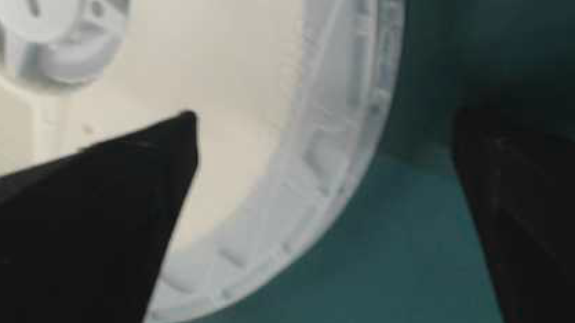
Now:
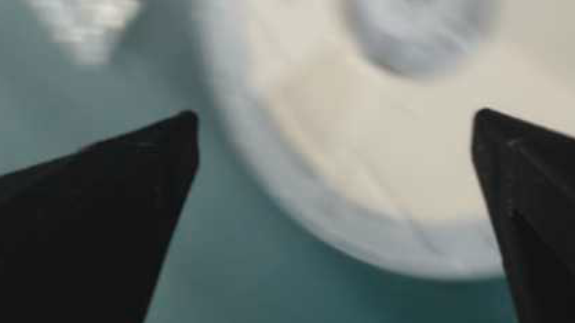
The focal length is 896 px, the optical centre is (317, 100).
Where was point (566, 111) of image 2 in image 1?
[251, 73]
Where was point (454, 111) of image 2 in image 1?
[136, 112]
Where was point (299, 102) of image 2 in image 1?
out of view
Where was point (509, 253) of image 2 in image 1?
on the gripper
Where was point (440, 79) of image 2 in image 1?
[105, 77]
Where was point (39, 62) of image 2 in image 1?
out of view
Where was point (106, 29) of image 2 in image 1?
out of view
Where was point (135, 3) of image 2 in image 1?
out of view
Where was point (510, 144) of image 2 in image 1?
on the gripper
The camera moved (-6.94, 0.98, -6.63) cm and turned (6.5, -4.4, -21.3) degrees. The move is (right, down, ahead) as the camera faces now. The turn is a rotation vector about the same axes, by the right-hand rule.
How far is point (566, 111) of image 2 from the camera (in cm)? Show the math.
Match in image 1: (251, 73)
Lens distortion: small
With the camera's turn undone = (251, 73) rotated by (-6.5, 4.4, 21.3) degrees = (314, 163)
Disparity in x = 314 - 566 = -252 px
Pixels from centre = 314 - 317 = -3 px
Depth = (focal length * move right - pixels from centre * move ahead) / disparity = (896 * (-6.94) - (-3) * (-6.63)) / (-252) = (-6218.24 - 19.89) / (-252) = -6238.13 / (-252) = 24.8 cm
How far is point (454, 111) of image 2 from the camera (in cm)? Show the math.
Match in image 1: (136, 112)
Lens distortion: small
With the camera's turn undone = (136, 112) rotated by (-6.5, 4.4, 21.3) degrees = (194, 157)
Disparity in x = 194 - 454 = -260 px
Pixels from centre = 194 - 317 = -123 px
Depth = (focal length * move right - pixels from centre * move ahead) / disparity = (896 * (-6.94) - (-123) * (-6.63)) / (-260) = (-6218.24 - 815.49) / (-260) = -7033.73 / (-260) = 27.1 cm
